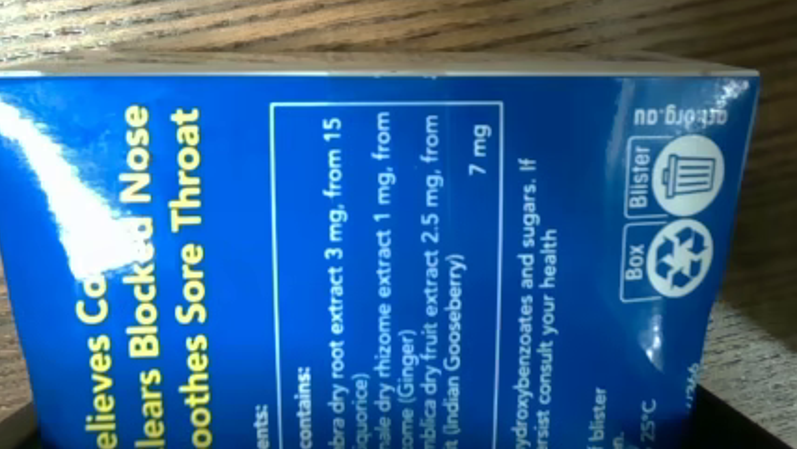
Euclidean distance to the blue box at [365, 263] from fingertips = 0.040 meters.
